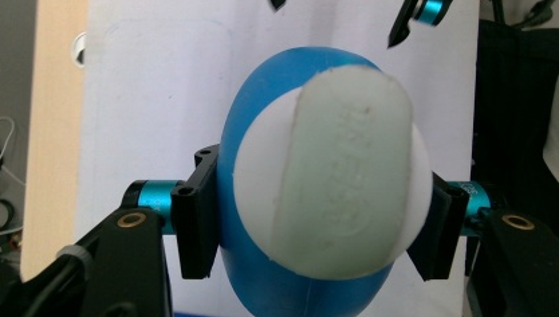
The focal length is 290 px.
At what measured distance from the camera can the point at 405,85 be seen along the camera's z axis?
355 millimetres

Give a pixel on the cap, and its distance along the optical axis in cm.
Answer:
(345, 172), 5.8 cm

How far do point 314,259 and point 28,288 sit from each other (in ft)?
0.193

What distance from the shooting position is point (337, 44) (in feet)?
1.187

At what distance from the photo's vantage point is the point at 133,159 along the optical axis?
1.257ft

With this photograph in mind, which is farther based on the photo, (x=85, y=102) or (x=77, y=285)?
(x=85, y=102)

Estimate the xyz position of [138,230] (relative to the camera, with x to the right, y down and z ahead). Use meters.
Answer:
(-0.033, 0.017, 0.068)

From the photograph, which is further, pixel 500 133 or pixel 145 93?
pixel 500 133

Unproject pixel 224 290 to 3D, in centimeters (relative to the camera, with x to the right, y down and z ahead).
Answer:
(-7.0, 16.9, 37.1)

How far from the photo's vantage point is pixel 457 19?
1.147 feet

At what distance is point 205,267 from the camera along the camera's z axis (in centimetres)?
8.5

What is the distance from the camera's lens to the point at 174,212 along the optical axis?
7.8 centimetres

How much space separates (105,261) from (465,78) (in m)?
0.407

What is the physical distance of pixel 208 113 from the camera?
1.231ft

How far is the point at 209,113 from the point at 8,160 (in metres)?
1.210

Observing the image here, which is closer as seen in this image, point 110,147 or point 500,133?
point 110,147

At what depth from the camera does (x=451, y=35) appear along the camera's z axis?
350 mm

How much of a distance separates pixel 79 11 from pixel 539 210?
0.723m
